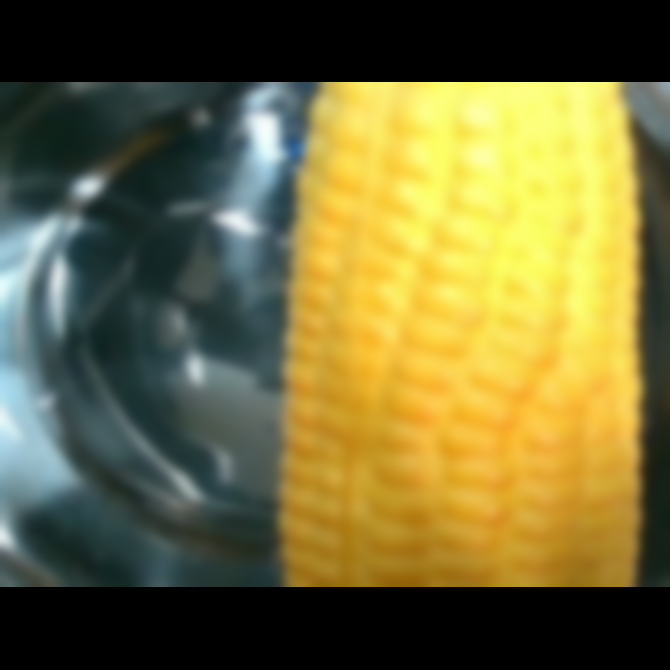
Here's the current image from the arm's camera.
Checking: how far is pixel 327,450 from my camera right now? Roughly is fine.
about 0.11m
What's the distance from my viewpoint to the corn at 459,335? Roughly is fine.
about 0.11m
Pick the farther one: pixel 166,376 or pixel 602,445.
pixel 166,376
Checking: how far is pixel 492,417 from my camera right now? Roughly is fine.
about 0.11m
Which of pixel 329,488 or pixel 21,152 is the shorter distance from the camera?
pixel 329,488
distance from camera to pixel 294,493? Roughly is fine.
about 0.12m
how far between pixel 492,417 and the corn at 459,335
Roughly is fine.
about 0.01m
